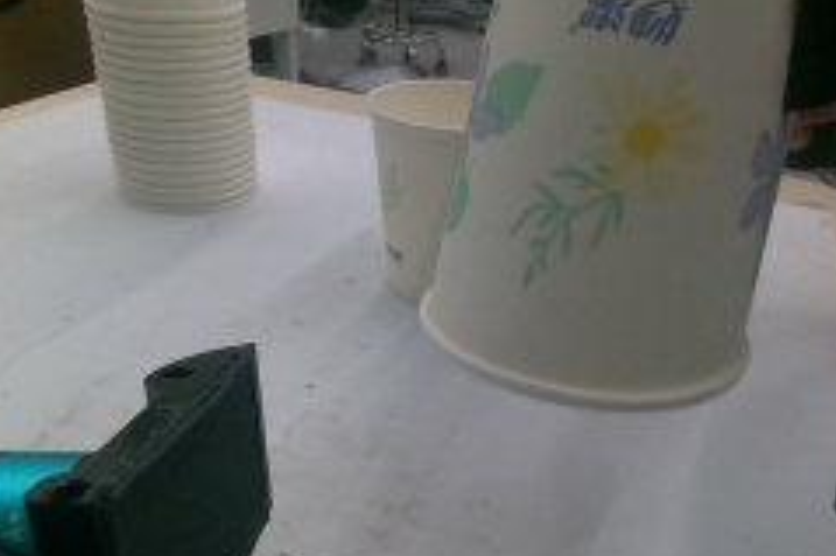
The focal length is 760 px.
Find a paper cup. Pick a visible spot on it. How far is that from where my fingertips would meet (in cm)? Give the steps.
Where the fingertips would meet: pixel (551, 430), depth ~ 11.4 cm
Paper cup: pixel (613, 208), depth ~ 11.9 cm
Ahead = object depth - fingertip depth = 11.9 - 11.4 = 0.5 cm
Right of the fingertips ~ 1.0 cm
Down from the fingertips ~ -3.5 cm
Distance = sqrt(ahead**2 + right**2 + down**2) = sqrt(0.5**2 + 1.0**2 + (-3.5)**2) = 3.7 cm
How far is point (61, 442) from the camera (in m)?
0.241
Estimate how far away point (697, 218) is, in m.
0.121
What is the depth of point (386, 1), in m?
3.477
